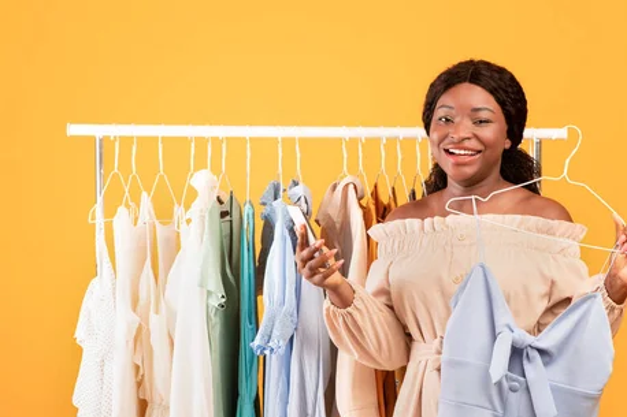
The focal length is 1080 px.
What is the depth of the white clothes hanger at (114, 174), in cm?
300.6
